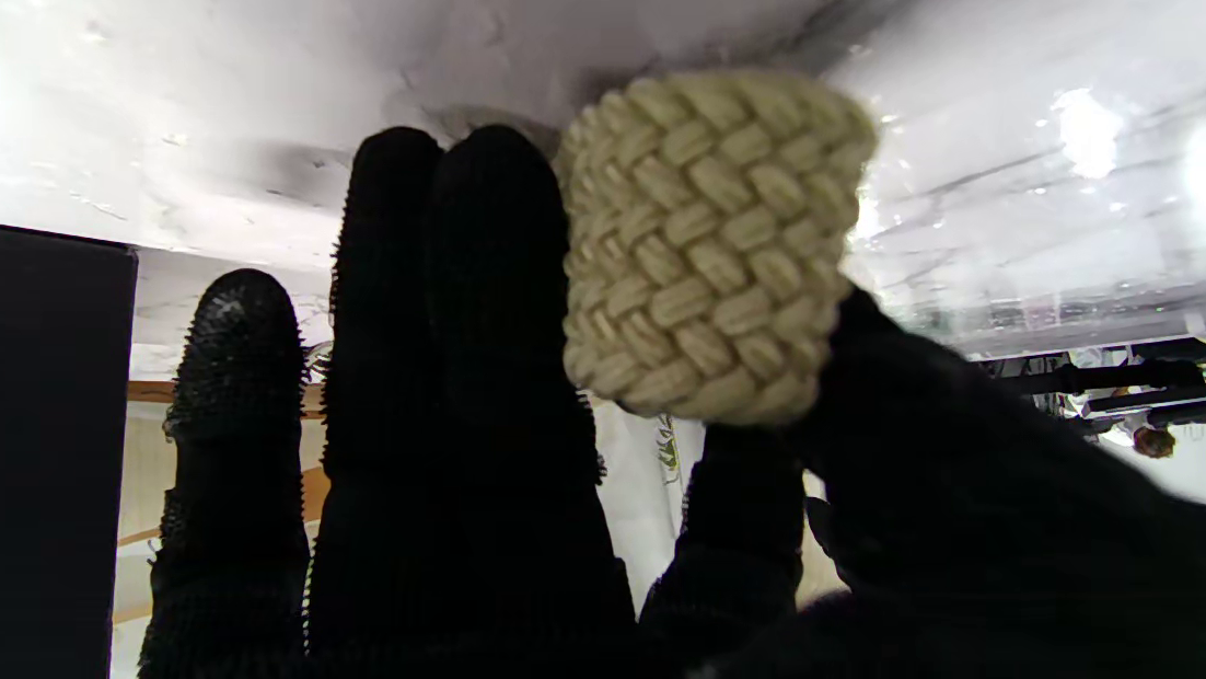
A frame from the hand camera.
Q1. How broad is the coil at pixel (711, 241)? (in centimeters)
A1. 3.3 cm.

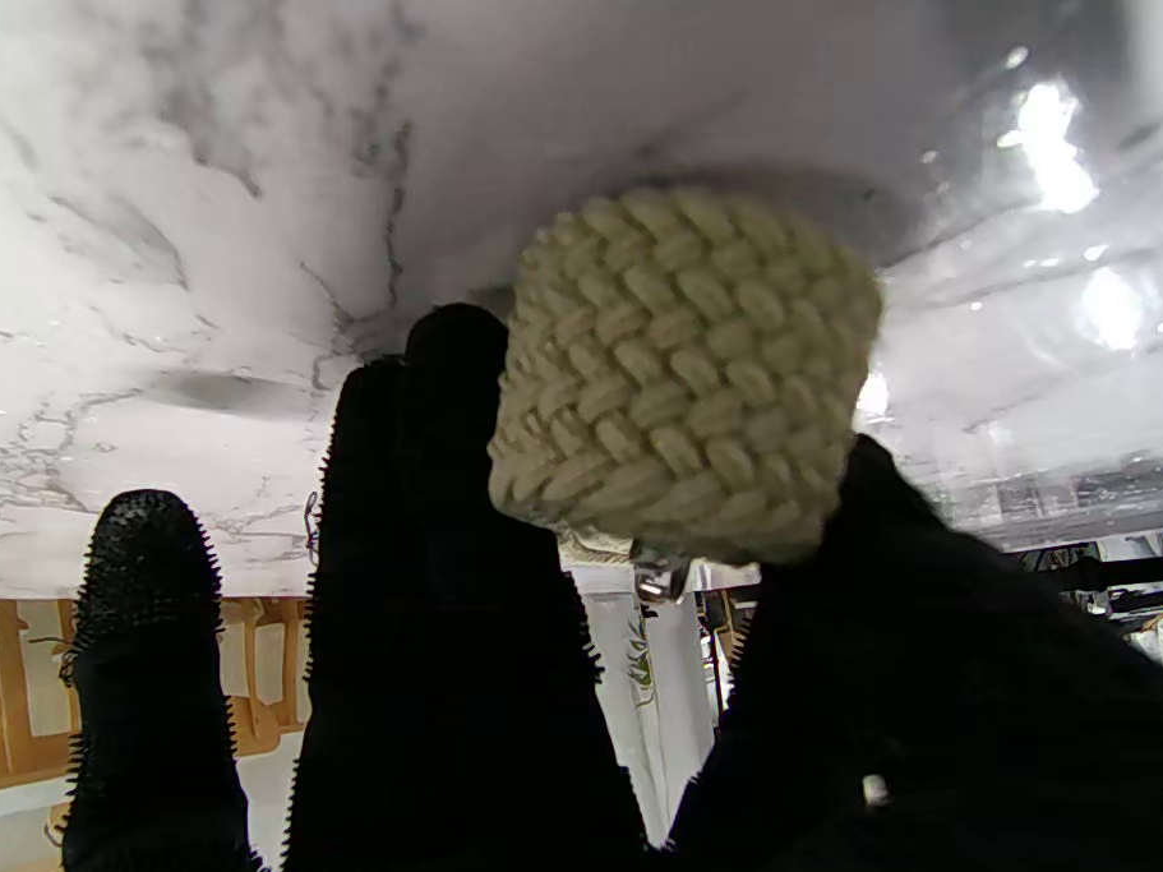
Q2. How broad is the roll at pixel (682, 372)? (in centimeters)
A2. 4.0 cm.

